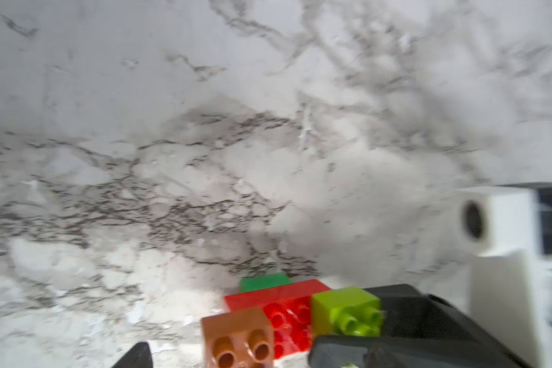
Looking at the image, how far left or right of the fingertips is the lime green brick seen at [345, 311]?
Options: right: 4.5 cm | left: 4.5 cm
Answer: right: 4.5 cm
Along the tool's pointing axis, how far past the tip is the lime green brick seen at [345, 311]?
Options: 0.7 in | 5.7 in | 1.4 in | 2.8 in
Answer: 1.4 in
